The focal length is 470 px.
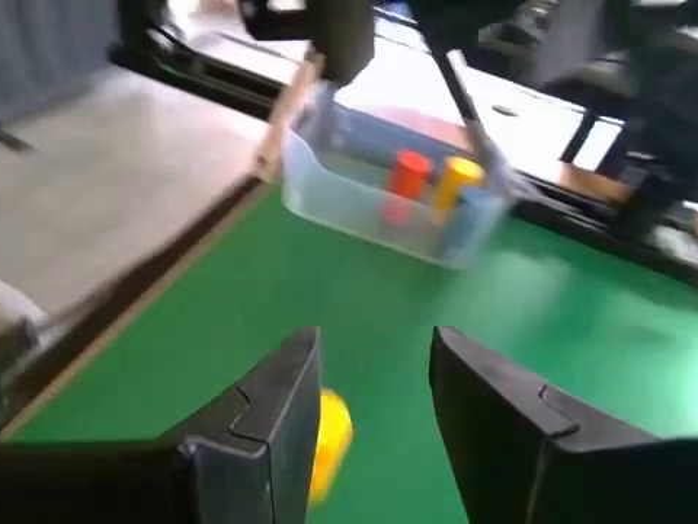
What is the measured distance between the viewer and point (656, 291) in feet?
1.499

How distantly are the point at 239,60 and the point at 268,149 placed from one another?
173 millimetres

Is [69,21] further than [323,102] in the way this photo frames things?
Yes

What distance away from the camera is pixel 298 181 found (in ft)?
1.321

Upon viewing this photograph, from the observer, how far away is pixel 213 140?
2.045 metres

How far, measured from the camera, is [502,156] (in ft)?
1.438

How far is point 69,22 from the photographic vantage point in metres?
1.934

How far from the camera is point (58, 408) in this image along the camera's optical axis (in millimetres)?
255

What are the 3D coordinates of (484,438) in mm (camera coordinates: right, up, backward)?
(22, -28, -76)

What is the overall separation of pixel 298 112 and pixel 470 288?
0.213m

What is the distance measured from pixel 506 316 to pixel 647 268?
20.0 cm

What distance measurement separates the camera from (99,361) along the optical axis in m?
0.281

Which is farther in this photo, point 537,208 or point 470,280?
point 537,208

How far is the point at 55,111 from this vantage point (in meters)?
1.964

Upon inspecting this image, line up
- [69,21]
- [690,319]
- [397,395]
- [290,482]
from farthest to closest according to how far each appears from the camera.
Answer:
[69,21] → [690,319] → [397,395] → [290,482]

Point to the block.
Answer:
(330,434)

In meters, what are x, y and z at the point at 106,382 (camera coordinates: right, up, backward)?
(-0.142, -0.070, -0.273)

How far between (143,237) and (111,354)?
1.345 metres
